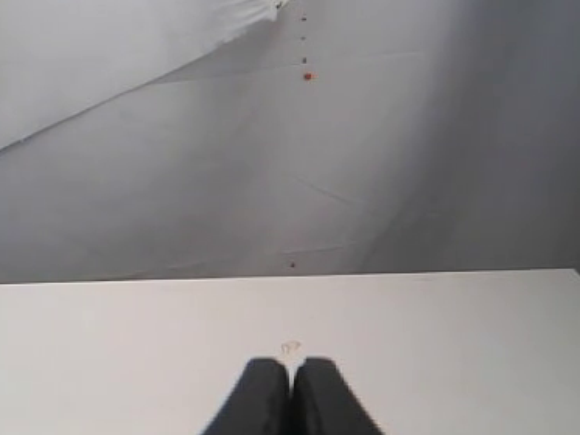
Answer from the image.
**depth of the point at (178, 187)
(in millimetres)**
It's about 1024 mm away.

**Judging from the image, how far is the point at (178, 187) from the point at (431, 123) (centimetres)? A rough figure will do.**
Just about 35 cm.

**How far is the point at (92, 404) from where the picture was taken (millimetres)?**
Somewhere near 533 mm.

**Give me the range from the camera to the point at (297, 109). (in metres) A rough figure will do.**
It's about 1.01 m away.

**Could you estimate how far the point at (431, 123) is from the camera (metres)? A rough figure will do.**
Close to 1.03 m.

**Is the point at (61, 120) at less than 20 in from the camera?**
no

